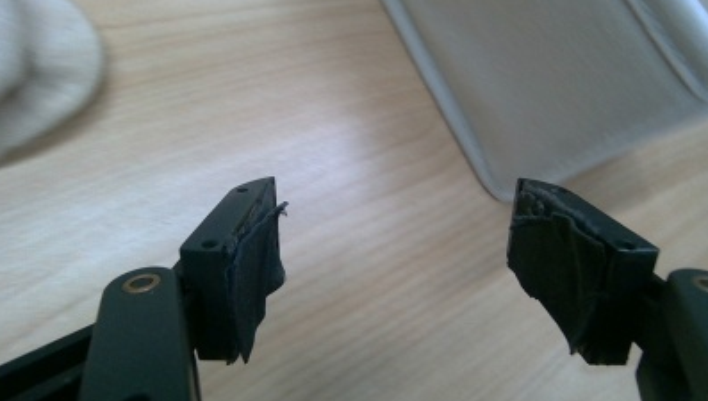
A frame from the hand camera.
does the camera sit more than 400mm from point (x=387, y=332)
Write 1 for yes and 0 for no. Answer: 0
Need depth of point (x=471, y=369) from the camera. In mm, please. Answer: 158mm
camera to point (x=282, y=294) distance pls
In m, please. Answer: 0.148m
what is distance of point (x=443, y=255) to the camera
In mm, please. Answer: 169mm
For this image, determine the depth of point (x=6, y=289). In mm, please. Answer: 126mm
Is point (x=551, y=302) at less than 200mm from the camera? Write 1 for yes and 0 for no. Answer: 1
